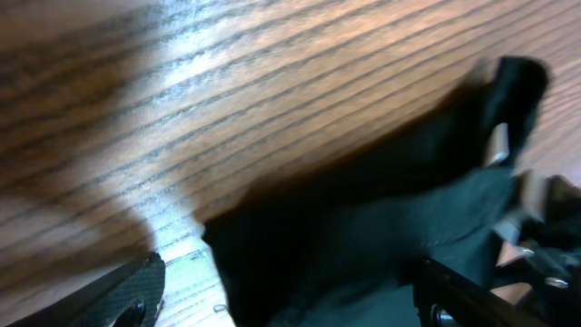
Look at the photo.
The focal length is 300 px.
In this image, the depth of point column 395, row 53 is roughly 12.5 cm.
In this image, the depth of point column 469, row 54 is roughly 15.2 cm.
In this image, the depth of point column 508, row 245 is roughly 19.3 cm.
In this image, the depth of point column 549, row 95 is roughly 22.4 cm.
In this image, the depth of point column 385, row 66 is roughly 12.5 cm.
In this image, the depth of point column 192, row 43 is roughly 8.3 cm.
